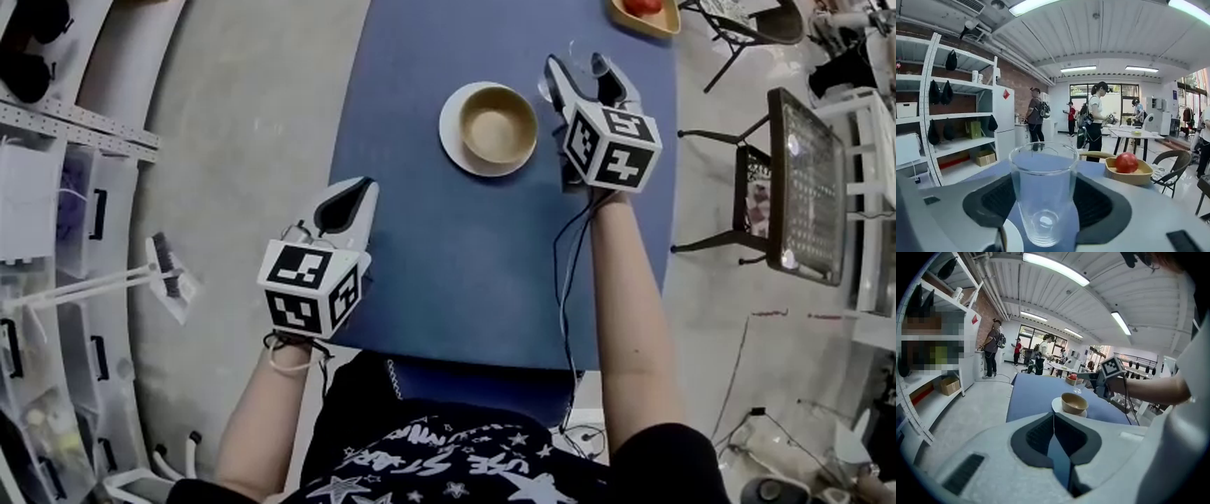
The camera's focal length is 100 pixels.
Out of point (1058, 79) and point (1068, 44), which is closer in? Use a full sentence.
Of point (1058, 79) and point (1068, 44), the one in front from the camera's view is point (1068, 44).

How far away from the viewer does point (1001, 68) sit? Use a full sentence.
The range from the camera to point (1001, 68) is 7.0 ft.

I'm trying to figure out if point (1009, 142) or point (1055, 49) is closer to the camera. Which? Use a full sentence.
For point (1009, 142) versus point (1055, 49), closer to the camera is point (1009, 142).

How far from the camera would you say point (1005, 59) is? Use a full sentence.
As far as I can tell, point (1005, 59) is 6.9 ft from the camera.

For this image, determine the depth of point (1033, 112). Use a full sentence.
Point (1033, 112) lies at roughly 7.5 ft from the camera.

